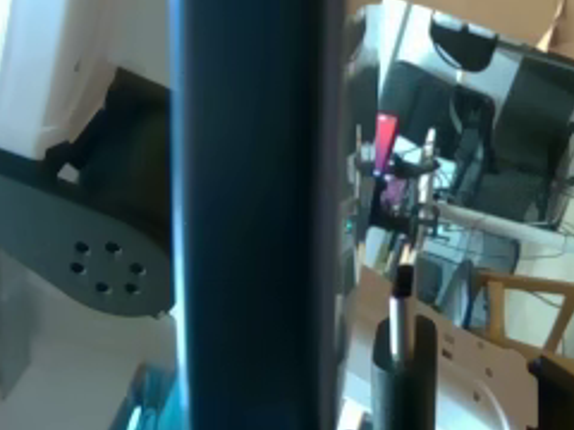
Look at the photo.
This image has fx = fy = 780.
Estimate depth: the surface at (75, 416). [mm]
From the viewpoint of this photo, the surface at (75, 416) is 4899 mm away.
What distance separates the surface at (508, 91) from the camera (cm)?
The distance from the camera to the surface at (508, 91) is 344.1 cm.
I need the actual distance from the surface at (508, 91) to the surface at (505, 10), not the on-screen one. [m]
The surface at (508, 91) and the surface at (505, 10) sit about 2.759 m from each other.
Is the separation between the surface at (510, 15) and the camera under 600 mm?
No.
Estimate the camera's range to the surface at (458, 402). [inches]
The surface at (458, 402) lies at roughly 15.5 in from the camera.
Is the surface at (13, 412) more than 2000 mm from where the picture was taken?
Yes.
